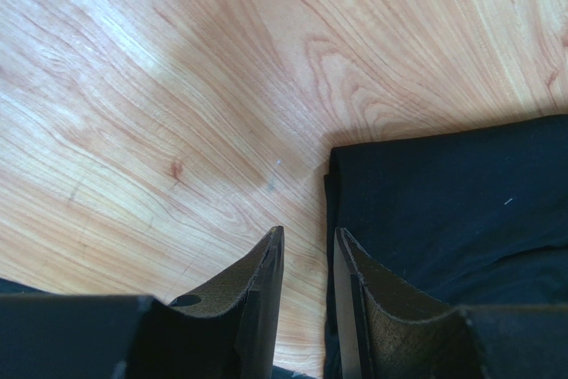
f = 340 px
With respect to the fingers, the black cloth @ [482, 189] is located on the right.
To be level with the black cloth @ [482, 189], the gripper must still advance 6.0 cm.
